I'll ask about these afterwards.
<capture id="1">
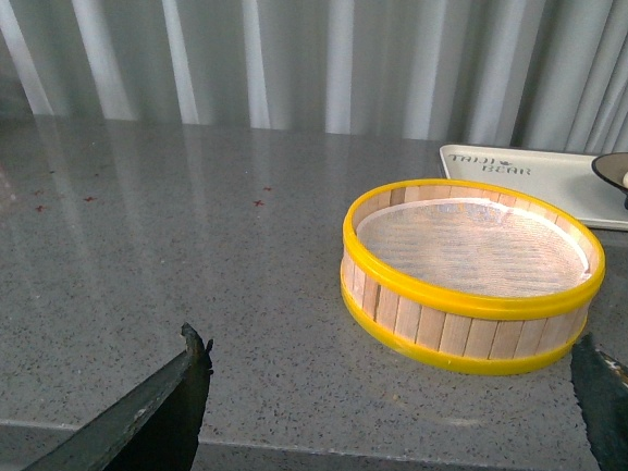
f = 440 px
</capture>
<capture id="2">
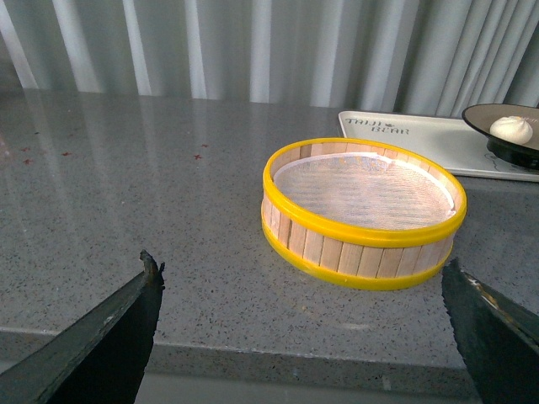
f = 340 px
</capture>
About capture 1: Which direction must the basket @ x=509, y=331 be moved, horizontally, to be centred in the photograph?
left
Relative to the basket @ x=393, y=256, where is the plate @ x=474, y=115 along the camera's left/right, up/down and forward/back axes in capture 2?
right by 26.4 centimetres; up by 21.0 centimetres; forward by 31.2 centimetres
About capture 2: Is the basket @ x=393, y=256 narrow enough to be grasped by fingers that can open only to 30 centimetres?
yes
